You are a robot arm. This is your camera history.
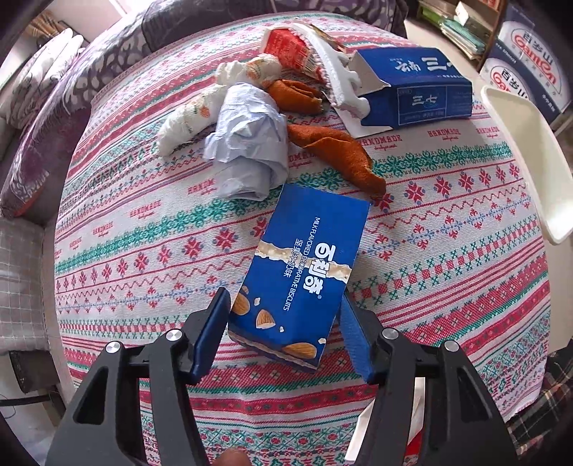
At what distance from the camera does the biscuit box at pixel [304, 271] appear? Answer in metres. About 0.108 metres.
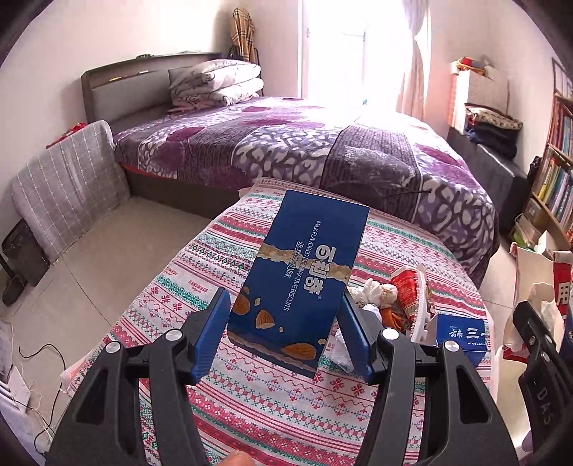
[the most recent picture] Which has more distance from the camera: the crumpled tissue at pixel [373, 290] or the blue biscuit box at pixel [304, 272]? The crumpled tissue.
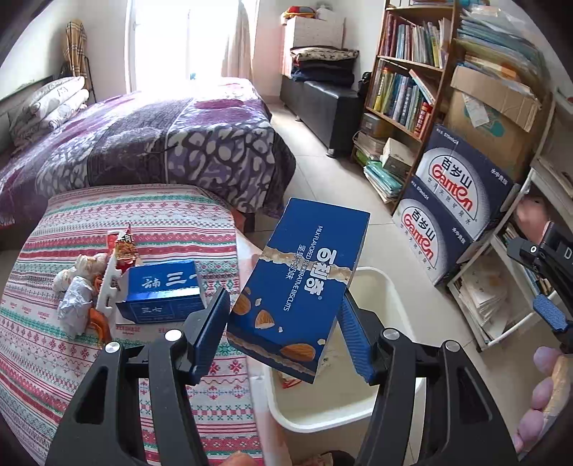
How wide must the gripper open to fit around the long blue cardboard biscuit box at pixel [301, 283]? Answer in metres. About 0.050 metres.
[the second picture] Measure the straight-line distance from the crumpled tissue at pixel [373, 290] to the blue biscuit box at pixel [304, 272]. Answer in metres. About 0.212 metres.
